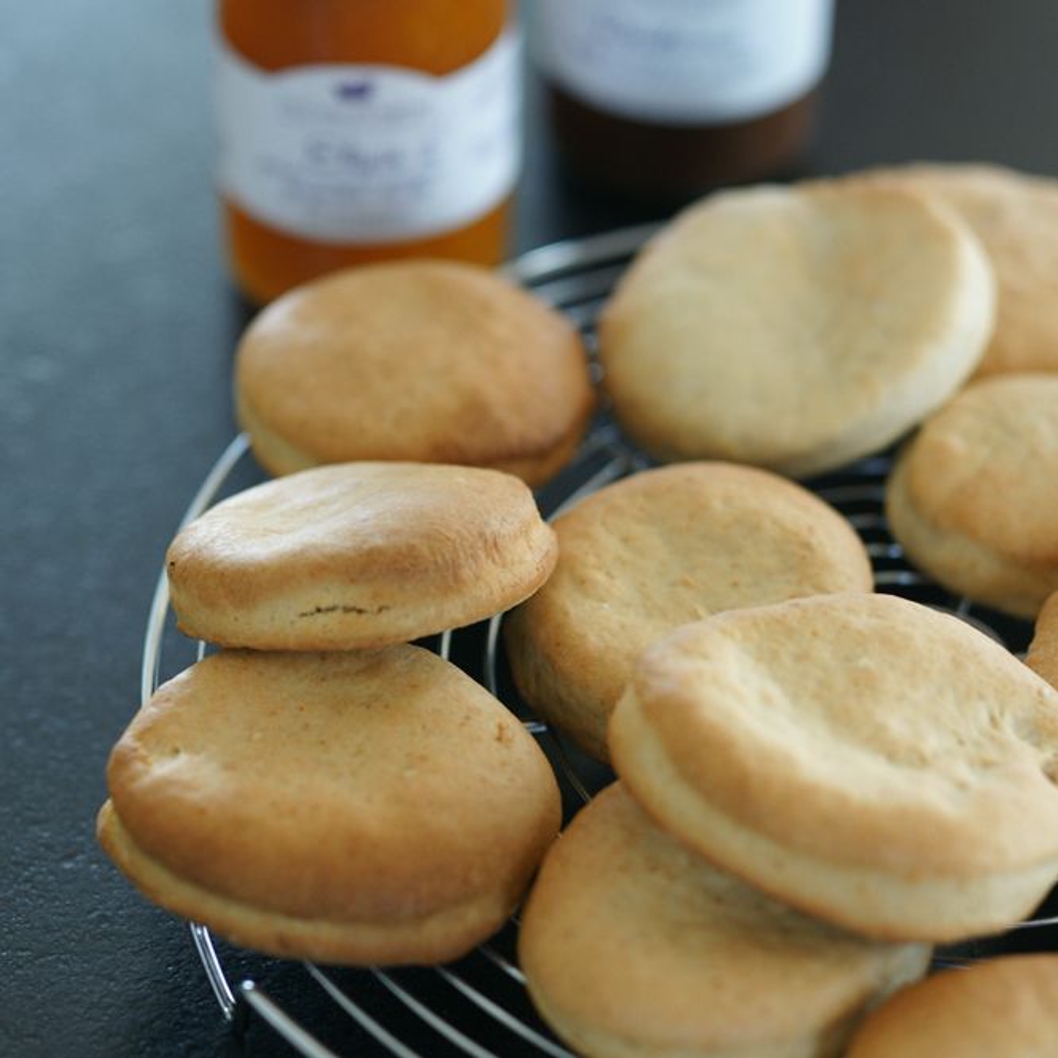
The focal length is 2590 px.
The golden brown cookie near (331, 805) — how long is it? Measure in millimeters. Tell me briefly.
Around 68 mm long.
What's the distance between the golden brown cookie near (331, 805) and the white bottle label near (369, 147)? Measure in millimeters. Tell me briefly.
roughly 184 mm
